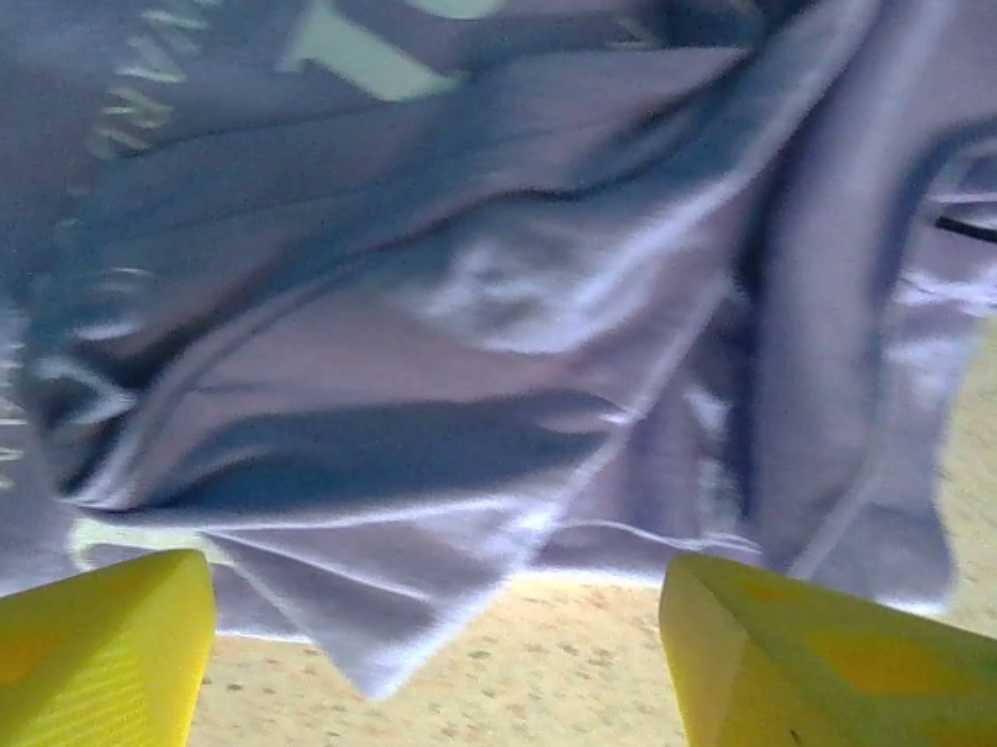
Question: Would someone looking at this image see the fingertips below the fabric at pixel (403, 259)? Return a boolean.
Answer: true

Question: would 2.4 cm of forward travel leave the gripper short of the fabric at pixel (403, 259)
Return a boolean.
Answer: true

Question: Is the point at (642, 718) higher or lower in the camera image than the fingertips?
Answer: lower

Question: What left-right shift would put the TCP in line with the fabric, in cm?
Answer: 0.6 to the left

